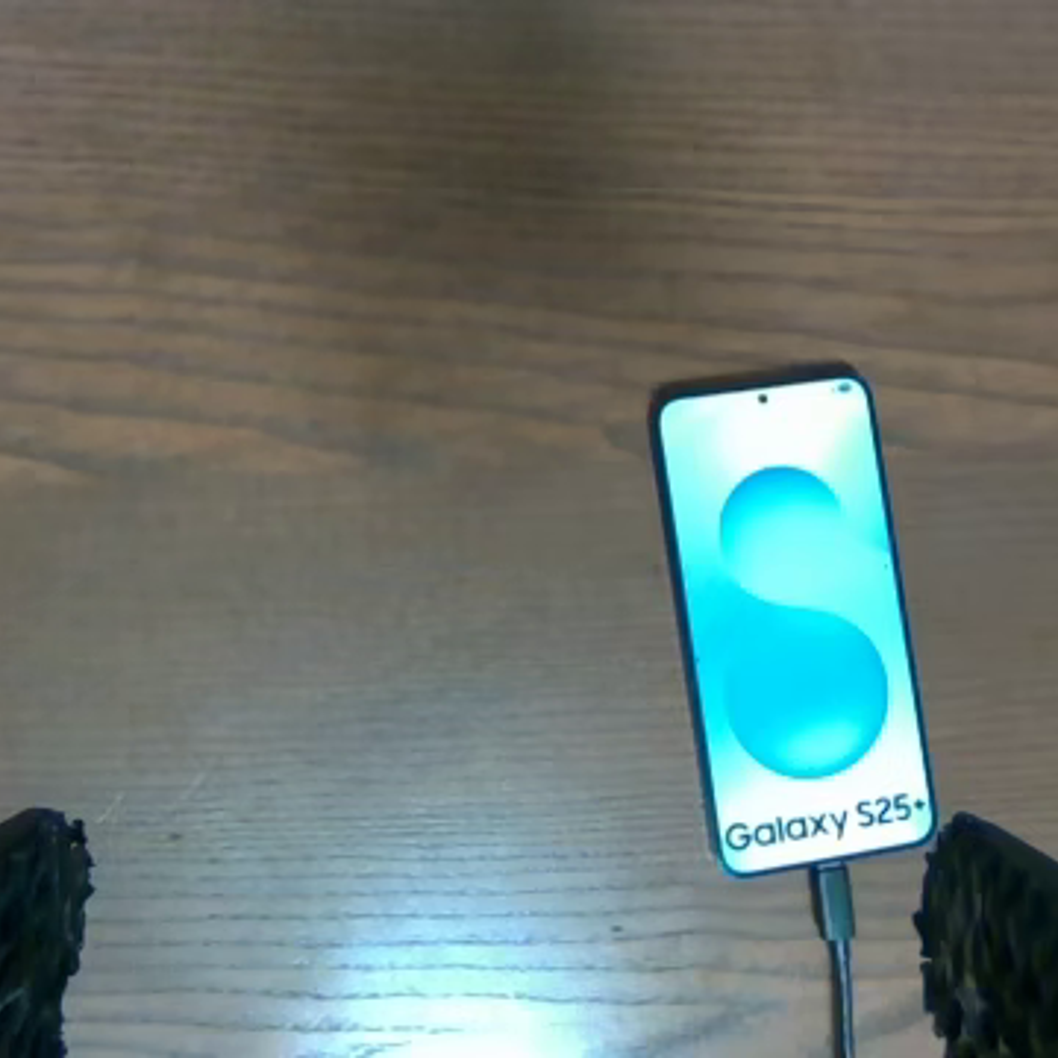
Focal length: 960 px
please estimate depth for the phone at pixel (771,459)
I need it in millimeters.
312 mm
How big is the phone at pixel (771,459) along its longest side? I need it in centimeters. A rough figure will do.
16 cm
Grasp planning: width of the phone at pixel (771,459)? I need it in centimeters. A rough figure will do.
8 cm
